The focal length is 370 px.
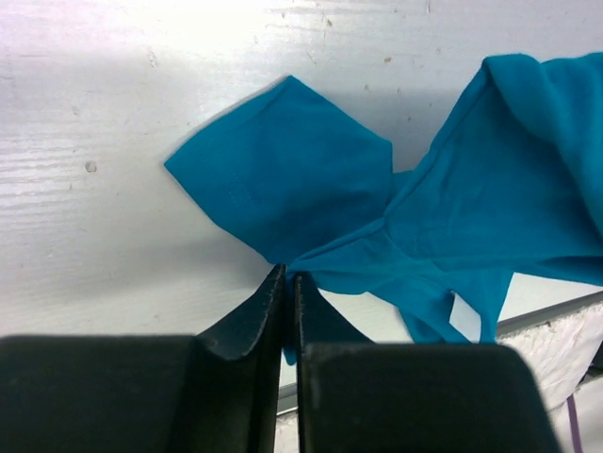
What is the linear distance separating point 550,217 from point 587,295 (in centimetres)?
23.4

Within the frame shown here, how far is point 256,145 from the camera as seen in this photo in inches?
6.25

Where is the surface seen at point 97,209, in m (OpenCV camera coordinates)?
(-0.085, -0.008, 0.148)

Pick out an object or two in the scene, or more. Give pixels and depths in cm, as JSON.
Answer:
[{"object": "t-shirt", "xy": [283, 179], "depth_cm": 16.7}]

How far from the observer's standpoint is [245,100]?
15.2 cm

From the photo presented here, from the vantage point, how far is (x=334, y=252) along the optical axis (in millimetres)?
163

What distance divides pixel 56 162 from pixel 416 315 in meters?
0.200

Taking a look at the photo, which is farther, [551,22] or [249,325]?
[551,22]

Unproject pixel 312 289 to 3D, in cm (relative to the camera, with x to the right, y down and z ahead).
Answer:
(0.2, 1.9, 12.0)

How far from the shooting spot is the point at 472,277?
228 millimetres

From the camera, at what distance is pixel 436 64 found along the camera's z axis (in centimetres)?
17.8

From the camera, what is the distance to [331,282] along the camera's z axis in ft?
0.612

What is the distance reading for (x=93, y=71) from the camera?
129 millimetres

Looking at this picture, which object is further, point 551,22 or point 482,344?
point 551,22

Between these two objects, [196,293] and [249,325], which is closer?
[249,325]

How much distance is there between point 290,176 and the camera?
16.7 centimetres

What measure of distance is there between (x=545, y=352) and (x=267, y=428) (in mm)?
345

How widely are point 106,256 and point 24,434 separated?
0.468 ft
